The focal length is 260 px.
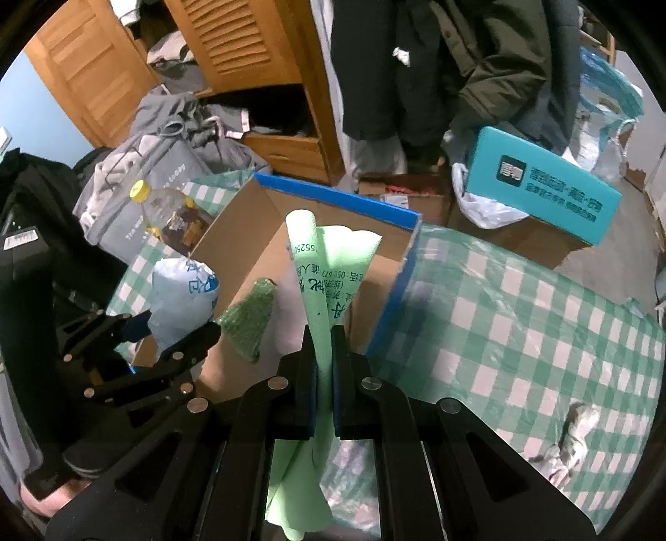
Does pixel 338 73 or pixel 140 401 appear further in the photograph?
pixel 338 73

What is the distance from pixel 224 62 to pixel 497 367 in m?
0.95

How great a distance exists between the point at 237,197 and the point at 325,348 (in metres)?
0.27

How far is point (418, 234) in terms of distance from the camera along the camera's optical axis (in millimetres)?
228

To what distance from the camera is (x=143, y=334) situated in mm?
156

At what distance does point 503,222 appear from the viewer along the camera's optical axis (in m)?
0.39

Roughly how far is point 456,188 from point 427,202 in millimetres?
204

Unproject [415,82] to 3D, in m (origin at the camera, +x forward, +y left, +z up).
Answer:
(0.370, -0.177, 0.355)

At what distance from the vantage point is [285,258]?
381 millimetres

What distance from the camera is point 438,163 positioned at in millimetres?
720

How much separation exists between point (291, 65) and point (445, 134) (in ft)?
1.37

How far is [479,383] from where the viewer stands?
9.60 inches

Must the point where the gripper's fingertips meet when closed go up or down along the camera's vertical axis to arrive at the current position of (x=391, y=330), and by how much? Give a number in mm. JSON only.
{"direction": "down", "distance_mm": 36}

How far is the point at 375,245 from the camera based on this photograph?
13.2cm

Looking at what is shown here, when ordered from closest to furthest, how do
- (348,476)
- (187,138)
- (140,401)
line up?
(140,401) < (348,476) < (187,138)

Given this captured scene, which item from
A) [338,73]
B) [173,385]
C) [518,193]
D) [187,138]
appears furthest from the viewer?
[187,138]

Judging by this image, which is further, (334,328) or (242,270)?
(242,270)

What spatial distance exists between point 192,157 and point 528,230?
80.5cm

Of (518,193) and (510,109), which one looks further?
(518,193)

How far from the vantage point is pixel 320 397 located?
0.09 metres

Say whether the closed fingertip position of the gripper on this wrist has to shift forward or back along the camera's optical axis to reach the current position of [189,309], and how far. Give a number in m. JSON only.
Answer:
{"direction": "forward", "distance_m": 0.025}

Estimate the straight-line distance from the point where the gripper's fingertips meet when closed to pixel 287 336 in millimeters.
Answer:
160

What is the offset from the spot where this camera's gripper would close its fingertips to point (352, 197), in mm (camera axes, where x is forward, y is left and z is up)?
(127, -30, 110)

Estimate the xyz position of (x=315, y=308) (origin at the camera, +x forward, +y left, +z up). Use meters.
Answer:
(0.108, 0.003, -0.017)

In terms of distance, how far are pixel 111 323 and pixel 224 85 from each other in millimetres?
834

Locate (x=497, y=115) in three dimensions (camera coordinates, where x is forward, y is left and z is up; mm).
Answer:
(287, -283, 250)

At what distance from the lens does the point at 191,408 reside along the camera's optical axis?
2.45 inches
